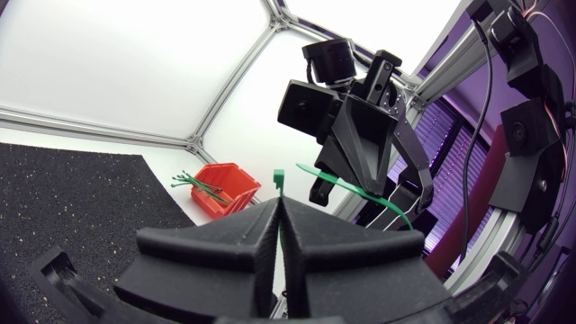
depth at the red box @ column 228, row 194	766 millimetres
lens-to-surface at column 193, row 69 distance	704 millimetres
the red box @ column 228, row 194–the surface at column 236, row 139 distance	260 millimetres
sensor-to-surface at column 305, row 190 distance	807 millimetres
